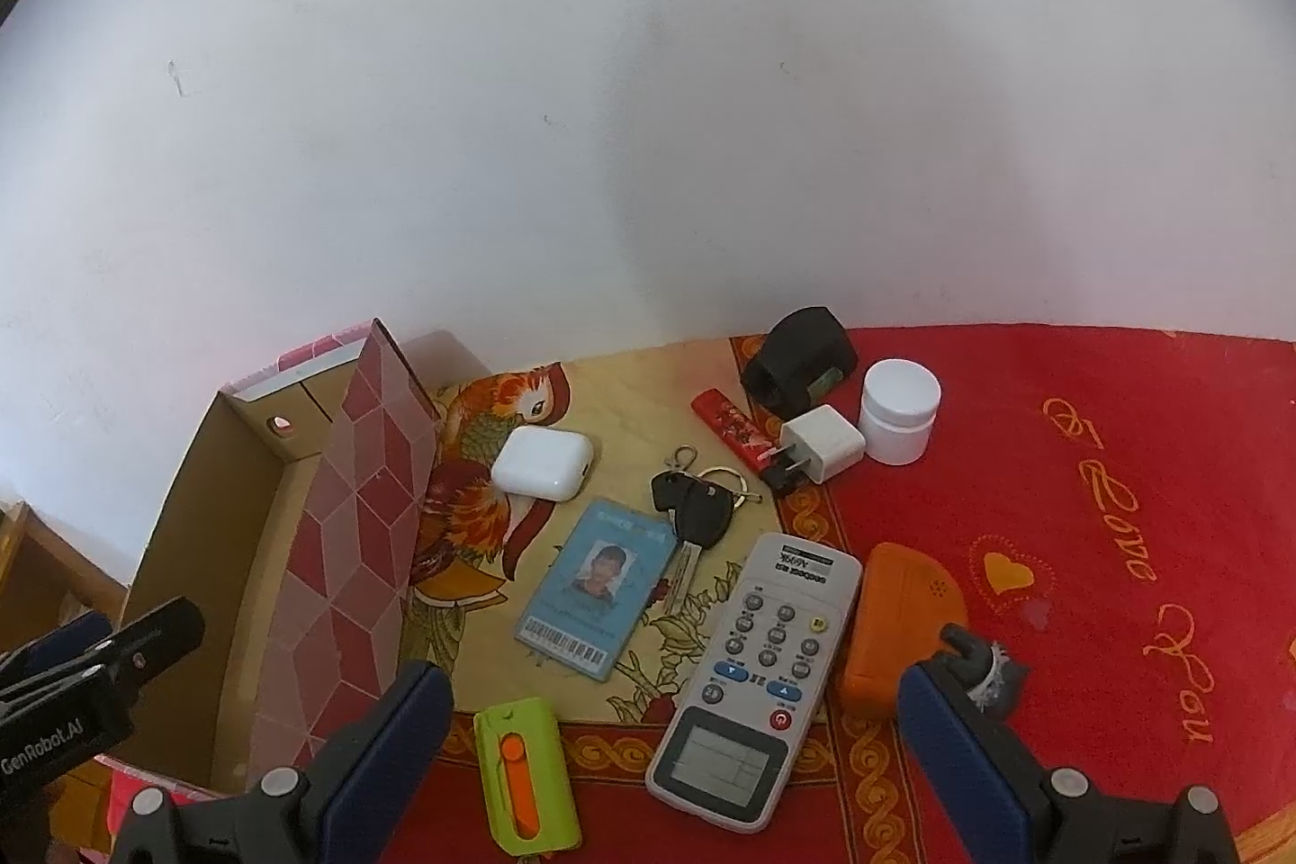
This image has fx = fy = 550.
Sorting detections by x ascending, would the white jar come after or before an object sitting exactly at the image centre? After.
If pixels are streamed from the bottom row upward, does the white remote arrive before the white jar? Yes.
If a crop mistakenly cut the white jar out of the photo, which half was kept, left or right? Left.
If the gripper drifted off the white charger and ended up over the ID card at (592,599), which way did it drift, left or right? Left.
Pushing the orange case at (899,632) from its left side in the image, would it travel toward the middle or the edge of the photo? The edge.
